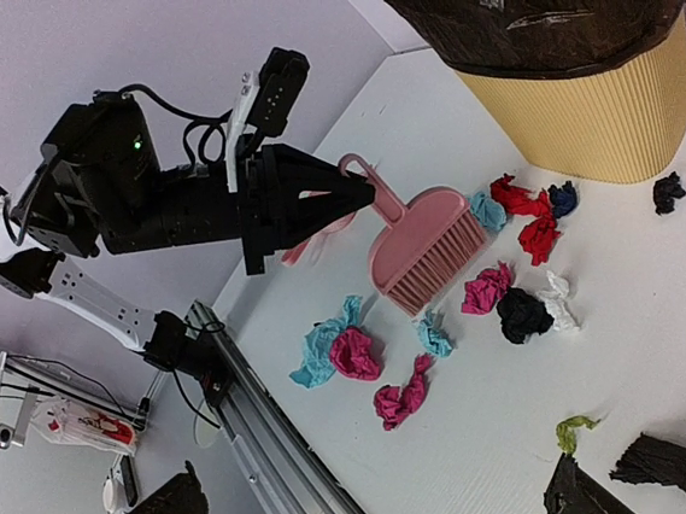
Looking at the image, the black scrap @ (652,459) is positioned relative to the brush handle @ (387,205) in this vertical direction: down.
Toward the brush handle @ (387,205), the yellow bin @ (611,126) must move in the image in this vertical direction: down.
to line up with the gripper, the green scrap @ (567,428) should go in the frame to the left.
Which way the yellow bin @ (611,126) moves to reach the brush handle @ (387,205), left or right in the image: left.
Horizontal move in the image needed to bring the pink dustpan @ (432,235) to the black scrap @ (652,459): right.
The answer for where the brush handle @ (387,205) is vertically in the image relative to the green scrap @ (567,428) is up.
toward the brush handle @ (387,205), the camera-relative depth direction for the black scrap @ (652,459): farther
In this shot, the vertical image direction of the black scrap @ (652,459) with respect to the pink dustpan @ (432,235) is down.
